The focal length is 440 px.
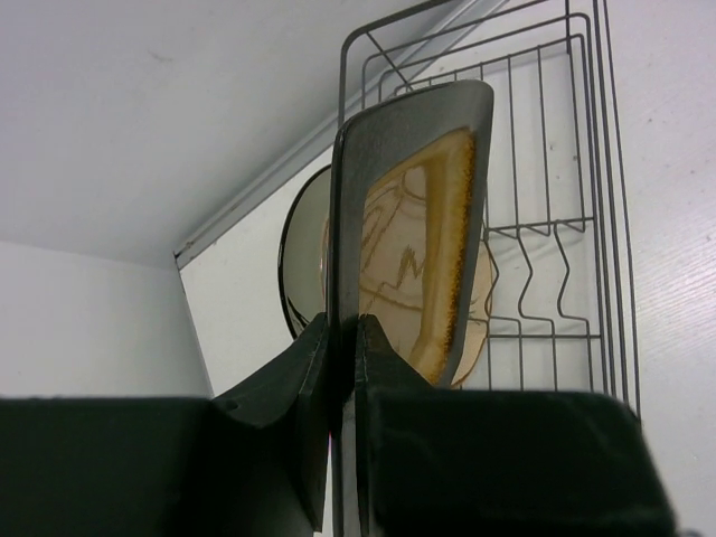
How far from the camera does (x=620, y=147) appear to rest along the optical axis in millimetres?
415

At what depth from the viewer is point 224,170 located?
663 mm

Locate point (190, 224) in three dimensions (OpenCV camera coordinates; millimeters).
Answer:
(-289, -85, 740)

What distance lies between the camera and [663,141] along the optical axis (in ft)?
1.304

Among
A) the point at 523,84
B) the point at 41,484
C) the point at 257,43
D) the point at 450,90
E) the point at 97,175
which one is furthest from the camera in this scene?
the point at 97,175

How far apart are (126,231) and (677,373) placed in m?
0.744

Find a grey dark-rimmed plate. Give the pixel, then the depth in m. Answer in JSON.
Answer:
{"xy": [300, 257], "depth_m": 0.333}

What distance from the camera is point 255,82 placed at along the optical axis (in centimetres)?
55.0

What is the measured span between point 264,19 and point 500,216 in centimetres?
34.1

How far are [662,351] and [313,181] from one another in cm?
33.3

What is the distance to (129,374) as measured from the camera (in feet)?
2.207

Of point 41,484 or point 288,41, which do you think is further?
point 288,41

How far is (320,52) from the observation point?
0.545 m

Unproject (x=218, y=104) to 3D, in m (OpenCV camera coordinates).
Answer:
(-0.183, -0.219, 0.560)

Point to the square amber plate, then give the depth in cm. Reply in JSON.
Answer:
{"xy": [431, 247], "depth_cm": 23.1}

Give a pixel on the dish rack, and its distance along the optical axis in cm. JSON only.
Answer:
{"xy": [559, 224], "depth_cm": 43.2}

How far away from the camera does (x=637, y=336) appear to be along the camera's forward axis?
1.269ft

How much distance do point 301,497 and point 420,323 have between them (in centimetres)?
17.2

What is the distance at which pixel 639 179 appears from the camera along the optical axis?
40.3 centimetres

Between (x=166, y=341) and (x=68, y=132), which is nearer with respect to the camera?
(x=68, y=132)

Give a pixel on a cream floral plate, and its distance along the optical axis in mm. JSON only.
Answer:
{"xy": [483, 303], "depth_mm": 438}
